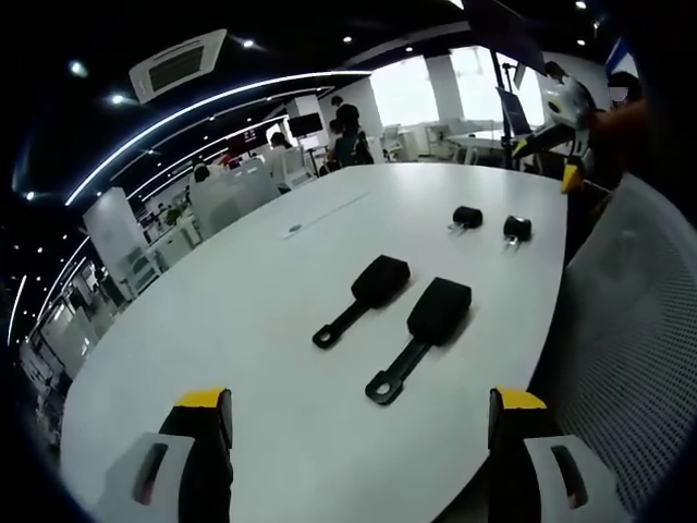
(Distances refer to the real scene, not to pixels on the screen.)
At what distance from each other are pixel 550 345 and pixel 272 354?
13.20 inches

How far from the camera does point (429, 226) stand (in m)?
0.430

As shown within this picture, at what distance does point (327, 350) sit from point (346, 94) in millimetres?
6399

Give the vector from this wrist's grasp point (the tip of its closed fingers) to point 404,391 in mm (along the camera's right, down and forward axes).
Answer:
(40, 49, 81)

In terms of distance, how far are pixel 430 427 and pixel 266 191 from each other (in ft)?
4.137

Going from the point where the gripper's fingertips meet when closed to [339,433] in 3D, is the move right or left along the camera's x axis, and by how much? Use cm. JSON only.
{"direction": "left", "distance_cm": 2.1}

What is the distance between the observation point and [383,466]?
0.143m

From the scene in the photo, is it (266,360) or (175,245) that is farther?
(175,245)

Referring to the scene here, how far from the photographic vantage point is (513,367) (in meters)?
0.176

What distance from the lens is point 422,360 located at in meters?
0.219

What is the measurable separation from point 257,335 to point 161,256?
2.877 metres

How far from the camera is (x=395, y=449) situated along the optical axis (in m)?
0.153

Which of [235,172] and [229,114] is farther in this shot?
[229,114]

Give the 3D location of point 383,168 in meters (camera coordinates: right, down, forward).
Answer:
(0.119, -0.509, 0.978)

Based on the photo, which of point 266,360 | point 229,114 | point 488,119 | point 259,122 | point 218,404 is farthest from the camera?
point 259,122

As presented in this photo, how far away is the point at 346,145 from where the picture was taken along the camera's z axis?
2748mm

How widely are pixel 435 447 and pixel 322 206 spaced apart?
693 mm

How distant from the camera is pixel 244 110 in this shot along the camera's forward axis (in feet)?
13.807

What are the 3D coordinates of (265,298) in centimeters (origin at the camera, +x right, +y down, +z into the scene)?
(-16.2, 3.5, 37.8)

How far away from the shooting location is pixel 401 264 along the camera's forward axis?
304 millimetres

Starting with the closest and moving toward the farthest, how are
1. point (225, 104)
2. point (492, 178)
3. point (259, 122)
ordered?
1. point (492, 178)
2. point (225, 104)
3. point (259, 122)

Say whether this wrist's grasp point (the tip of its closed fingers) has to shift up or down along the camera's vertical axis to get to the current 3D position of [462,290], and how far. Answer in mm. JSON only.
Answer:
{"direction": "up", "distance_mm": 45}

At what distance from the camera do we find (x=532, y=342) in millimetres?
187

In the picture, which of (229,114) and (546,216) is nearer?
(546,216)

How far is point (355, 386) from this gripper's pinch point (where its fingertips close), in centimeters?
11.0

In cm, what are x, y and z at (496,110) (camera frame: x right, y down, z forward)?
(237.5, -288.9, 264.6)

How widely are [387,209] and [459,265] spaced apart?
0.935 feet
